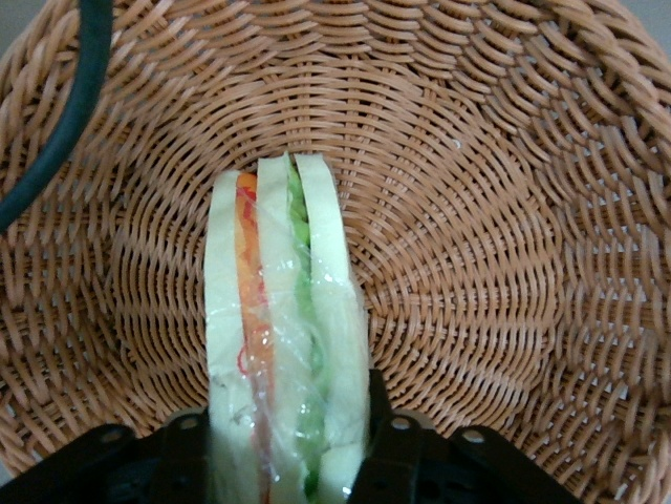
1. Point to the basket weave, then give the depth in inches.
column 472, row 211, 7.0 in
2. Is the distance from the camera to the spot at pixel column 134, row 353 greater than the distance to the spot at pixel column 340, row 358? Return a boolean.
true
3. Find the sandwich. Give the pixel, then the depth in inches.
column 283, row 316, 4.9 in
